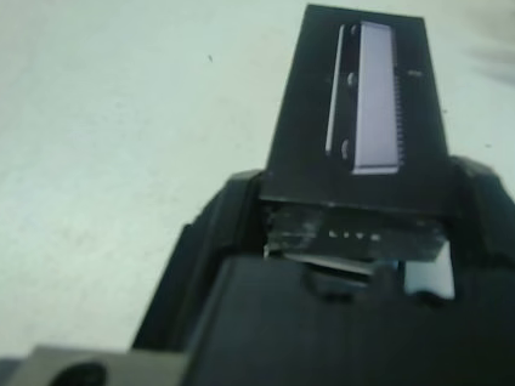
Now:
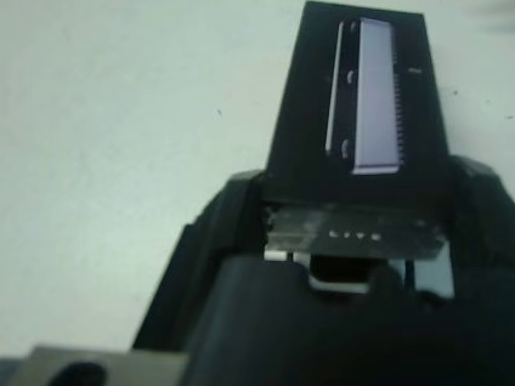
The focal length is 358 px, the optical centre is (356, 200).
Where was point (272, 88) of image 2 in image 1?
[270, 58]
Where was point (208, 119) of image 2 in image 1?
[194, 68]
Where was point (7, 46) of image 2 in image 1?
out of view
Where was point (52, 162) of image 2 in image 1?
out of view
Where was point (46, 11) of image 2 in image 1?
out of view
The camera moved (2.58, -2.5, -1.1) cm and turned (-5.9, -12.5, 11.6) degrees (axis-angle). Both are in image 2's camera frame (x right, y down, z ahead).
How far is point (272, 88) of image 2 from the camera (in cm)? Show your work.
Same point in image 1: (270, 58)
Lens distortion: small
With the camera's turn undone = (270, 58) rotated by (5.9, 12.5, -11.6) degrees = (317, 33)
Shift in y = 33 − 88 = -55 px
Pixels from centre = 33 − 200 = -167 px
Depth = (focal length × move down − pixels from centre × move ahead) ÷ shift = (358 × (-2.5) − (-167) × (-1.1)) ÷ (-55) = (-895 − 183.7) ÷ (-55) = -1078.7 ÷ (-55) = 19.6 cm
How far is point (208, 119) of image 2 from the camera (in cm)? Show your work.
Same point in image 1: (194, 68)
Lens distortion: small
With the camera's turn undone = (194, 68) rotated by (5.9, 12.5, -11.6) degrees = (251, 64)
Shift in y = 64 − 119 = -55 px
Pixels from centre = 64 − 200 = -136 px
Depth = (focal length × move down − pixels from centre × move ahead) ÷ shift = (358 × (-2.5) − (-136) × (-1.1)) ÷ (-55) = (-895 − 149.6) ÷ (-55) = -1044.6 ÷ (-55) = 19.0 cm
